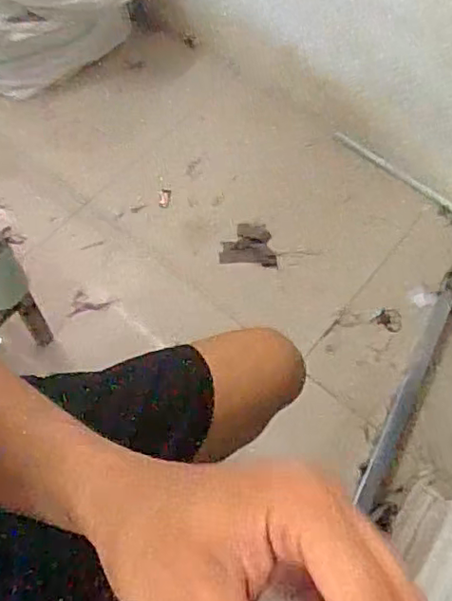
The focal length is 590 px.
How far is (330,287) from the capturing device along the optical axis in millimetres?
1245

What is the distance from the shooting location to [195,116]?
1.352m

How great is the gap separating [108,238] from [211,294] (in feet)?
0.815

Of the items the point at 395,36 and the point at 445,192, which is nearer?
the point at 395,36

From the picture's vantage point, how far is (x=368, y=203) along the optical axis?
1341mm

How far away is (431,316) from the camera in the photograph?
1.233 metres

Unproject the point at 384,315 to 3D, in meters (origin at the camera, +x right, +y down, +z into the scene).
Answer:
(0.323, 0.029, 1.224)

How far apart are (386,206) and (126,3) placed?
726mm

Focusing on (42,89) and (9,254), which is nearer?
(9,254)

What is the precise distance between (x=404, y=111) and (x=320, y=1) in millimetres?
297

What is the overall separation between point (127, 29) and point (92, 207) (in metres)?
0.415

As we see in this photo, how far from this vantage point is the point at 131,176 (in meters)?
1.288

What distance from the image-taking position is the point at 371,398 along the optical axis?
1142mm

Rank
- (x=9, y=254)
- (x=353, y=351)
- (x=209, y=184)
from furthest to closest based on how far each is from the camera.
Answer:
(x=209, y=184) → (x=353, y=351) → (x=9, y=254)

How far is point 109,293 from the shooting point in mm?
1184

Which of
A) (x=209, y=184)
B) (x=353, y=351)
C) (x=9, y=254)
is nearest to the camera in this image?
(x=9, y=254)

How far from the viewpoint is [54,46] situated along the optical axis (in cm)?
118.6

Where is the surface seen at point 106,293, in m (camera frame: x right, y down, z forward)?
(-0.240, -0.015, 1.181)

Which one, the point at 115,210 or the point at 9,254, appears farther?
the point at 115,210

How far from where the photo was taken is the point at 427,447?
1.120 meters

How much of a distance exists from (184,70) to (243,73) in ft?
0.461

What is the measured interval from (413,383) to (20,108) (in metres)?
0.996

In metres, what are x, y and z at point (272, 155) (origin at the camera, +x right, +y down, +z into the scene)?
(0.107, -0.337, 1.356)
